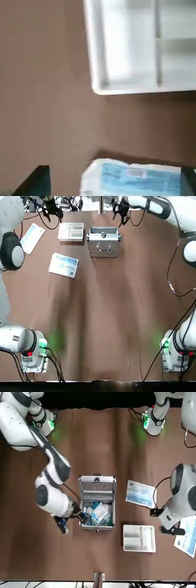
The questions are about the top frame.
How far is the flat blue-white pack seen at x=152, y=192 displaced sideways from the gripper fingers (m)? 0.045 metres to the right or so.
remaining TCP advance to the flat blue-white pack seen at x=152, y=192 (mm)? It's 196 millimetres.
